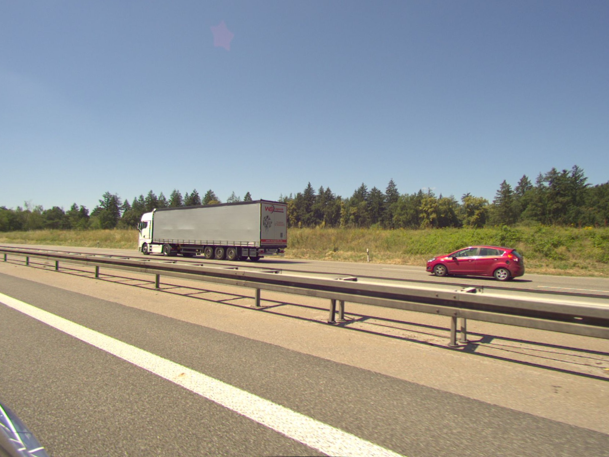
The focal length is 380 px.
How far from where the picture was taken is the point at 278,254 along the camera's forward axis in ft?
74.6

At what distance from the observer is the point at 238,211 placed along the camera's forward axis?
25729 mm

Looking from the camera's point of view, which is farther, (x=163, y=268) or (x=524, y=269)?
(x=524, y=269)

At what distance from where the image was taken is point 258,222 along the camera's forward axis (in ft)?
79.9

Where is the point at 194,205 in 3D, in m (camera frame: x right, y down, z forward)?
(-8.32, -1.67, 28.86)

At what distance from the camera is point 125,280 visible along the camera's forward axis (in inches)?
452

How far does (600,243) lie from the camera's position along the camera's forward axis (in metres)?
21.5

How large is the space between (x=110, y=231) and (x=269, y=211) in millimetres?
53613

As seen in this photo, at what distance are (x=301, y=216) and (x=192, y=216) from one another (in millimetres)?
9653

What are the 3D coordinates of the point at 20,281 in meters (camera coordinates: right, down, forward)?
(-8.20, 1.48, 11.01)

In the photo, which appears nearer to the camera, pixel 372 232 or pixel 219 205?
pixel 219 205

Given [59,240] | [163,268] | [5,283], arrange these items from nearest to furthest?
1. [163,268]
2. [5,283]
3. [59,240]

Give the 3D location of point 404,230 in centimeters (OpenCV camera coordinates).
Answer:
(846, 16, 3199)

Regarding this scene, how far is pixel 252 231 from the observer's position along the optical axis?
24.6 metres

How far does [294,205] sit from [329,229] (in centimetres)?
1296

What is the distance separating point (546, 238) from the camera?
24.0m

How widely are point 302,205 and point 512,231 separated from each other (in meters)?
14.4

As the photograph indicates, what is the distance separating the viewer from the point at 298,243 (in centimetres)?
2419

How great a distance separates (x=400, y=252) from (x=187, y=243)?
55.1 ft

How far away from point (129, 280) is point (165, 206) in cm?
2129

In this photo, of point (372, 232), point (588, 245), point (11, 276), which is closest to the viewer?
point (11, 276)

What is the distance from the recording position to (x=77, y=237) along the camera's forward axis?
72.0m

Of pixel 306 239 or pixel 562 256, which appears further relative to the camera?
pixel 306 239
